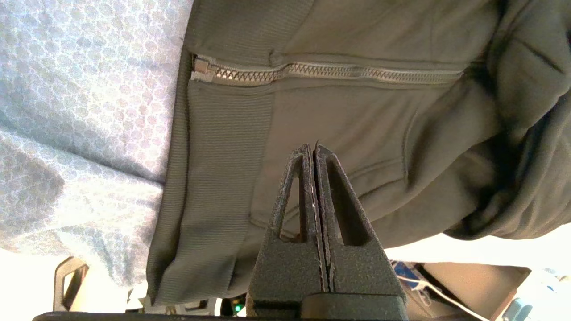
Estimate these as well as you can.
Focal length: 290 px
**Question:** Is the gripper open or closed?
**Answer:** The gripper is closed, with its two fingertips nearly touching.

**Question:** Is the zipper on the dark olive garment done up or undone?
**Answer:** The zipper is done up.

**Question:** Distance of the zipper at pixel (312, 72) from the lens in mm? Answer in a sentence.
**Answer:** Along the camera's viewing axis, the zipper at pixel (312, 72) is 211mm out.

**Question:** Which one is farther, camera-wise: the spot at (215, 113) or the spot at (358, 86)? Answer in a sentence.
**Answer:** Looking at the spot at (215, 113) and the spot at (358, 86), the one further back is the spot at (358, 86).

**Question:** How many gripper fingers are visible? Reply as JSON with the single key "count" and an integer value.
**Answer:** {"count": 2}

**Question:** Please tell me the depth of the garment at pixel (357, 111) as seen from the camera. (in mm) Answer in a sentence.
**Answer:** The camera is separated from the garment at pixel (357, 111) by 247mm.

